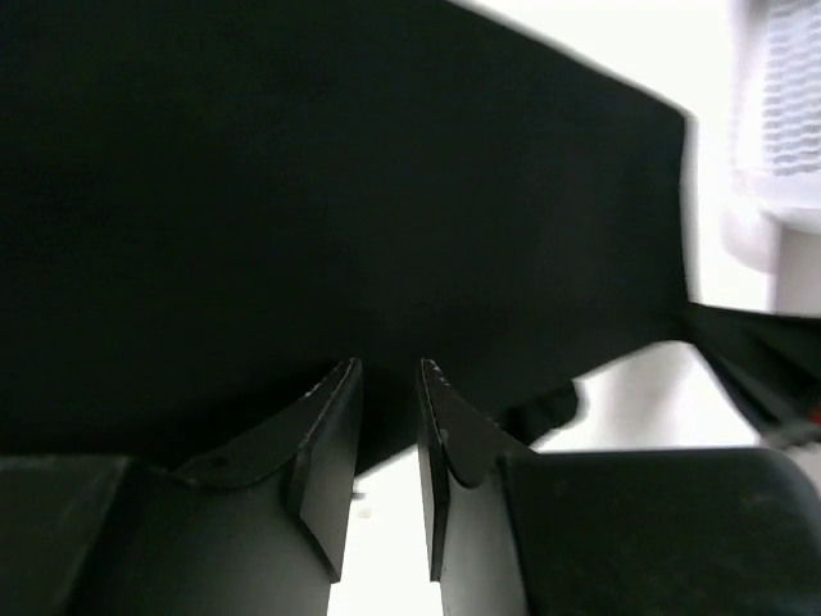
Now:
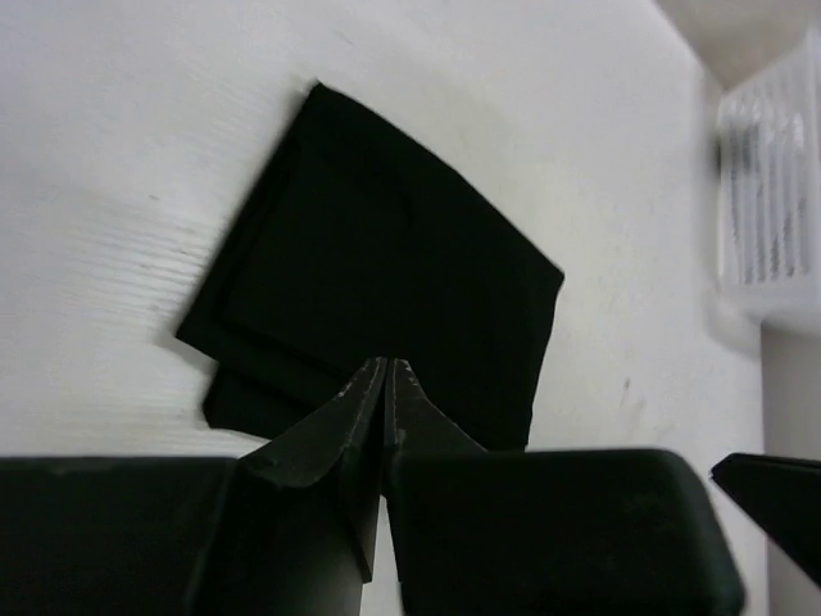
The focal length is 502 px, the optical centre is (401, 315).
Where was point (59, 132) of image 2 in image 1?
out of view
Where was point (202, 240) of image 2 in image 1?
out of view
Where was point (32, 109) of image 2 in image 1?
out of view
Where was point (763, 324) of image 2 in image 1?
[786, 225]
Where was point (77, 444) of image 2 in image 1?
out of view
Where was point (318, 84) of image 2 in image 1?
out of view
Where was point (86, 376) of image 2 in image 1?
out of view
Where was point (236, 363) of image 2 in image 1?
out of view
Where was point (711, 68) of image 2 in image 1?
out of view
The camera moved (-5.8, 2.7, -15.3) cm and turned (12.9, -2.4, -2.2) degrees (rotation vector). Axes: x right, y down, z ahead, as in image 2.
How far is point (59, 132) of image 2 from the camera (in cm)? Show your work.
Match in image 1: out of view, so can't triangulate
Depth by eye ≈ 18.6 cm
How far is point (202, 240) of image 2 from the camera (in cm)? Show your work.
Match in image 1: out of view, so can't triangulate
Depth by eye ≈ 21.7 cm
